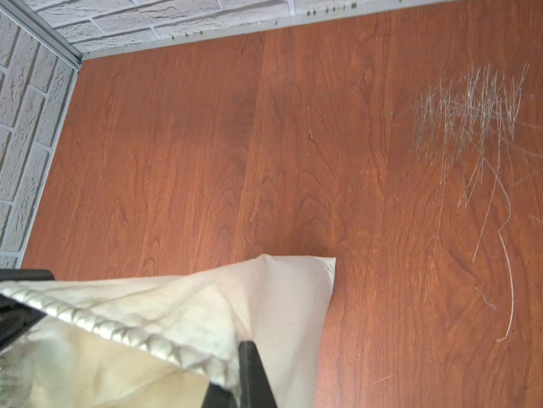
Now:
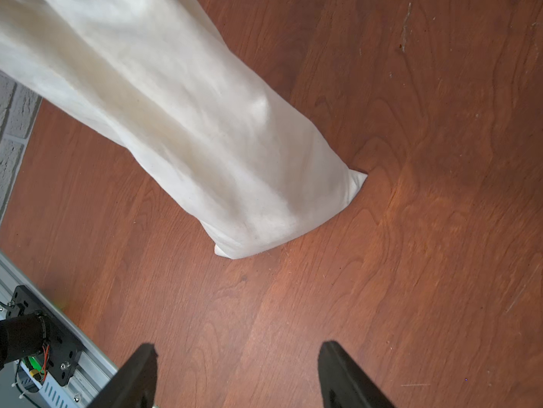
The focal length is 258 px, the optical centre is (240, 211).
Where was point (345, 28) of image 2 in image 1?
[271, 128]
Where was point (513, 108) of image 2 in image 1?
[387, 164]
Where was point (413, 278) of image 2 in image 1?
[359, 294]
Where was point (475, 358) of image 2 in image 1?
[415, 344]
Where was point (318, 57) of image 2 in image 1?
[257, 149]
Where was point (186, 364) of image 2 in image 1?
out of view
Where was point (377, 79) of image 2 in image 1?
[300, 158]
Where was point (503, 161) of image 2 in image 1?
[391, 198]
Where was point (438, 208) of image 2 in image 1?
[361, 239]
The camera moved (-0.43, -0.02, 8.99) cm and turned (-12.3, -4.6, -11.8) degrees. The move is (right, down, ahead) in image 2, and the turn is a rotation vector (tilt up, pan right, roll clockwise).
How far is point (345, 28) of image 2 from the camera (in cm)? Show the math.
In image 1: (271, 128)
Lens distortion: small, but non-square pixels can throw off triangulation
Estimated depth ≈ 31.5 cm
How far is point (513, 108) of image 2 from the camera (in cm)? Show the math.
In image 1: (387, 164)
Lens distortion: small, but non-square pixels can throw off triangulation
Estimated depth ≈ 24.6 cm
